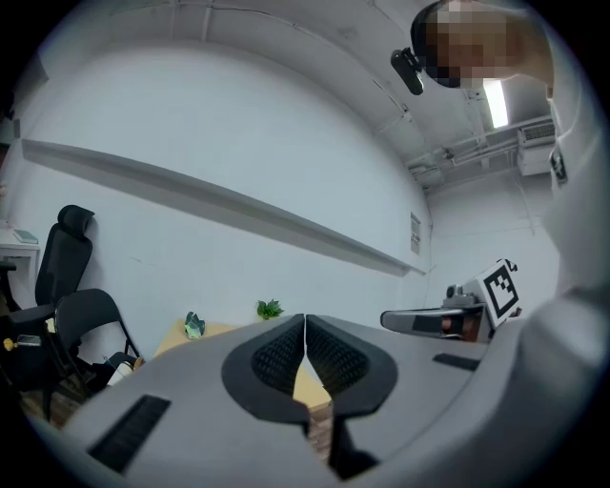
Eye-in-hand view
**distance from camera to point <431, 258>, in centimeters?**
Around 214.4 cm.

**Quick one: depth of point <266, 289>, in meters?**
Somewhere near 0.905 m.

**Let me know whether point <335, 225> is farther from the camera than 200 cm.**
No.

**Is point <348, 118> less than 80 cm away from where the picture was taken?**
No.

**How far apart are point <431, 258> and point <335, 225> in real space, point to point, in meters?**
I get 2.410 m.

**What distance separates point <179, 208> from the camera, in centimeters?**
Close to 68.1 cm.

